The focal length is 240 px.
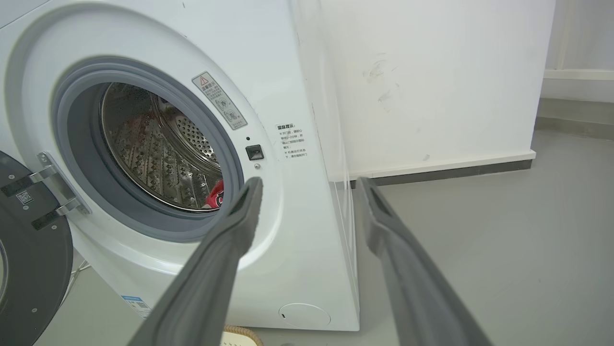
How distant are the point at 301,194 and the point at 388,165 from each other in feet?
2.291

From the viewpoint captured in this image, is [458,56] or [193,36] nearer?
[193,36]

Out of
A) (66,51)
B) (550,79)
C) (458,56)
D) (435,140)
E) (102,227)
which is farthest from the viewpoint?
(550,79)

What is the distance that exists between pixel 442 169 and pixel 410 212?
0.772ft

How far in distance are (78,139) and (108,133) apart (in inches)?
2.95

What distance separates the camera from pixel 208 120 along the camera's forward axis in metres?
0.325

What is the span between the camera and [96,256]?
51.7 centimetres

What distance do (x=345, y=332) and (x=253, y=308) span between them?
0.722 feet

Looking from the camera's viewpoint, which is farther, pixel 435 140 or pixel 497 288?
pixel 435 140

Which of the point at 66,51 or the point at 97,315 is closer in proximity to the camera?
the point at 66,51

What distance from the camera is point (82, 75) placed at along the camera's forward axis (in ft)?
1.050

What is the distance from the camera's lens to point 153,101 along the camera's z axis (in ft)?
2.394

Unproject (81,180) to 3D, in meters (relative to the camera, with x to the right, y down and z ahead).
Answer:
(-0.419, 0.020, 0.430)

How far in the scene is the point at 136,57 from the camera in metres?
0.295

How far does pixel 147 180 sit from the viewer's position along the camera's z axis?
0.668m

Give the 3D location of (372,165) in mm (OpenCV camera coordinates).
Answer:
(278, -20, 962)

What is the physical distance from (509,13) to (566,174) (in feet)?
1.928

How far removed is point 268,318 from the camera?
0.539 m

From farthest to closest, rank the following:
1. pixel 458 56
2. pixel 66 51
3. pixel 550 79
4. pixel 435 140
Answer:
pixel 550 79 → pixel 435 140 → pixel 458 56 → pixel 66 51

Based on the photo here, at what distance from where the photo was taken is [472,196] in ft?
2.681

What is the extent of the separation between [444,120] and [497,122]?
0.576ft

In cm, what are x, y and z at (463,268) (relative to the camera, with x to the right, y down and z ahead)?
(41.6, 25.8, 60.4)

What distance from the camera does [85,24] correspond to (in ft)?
0.921
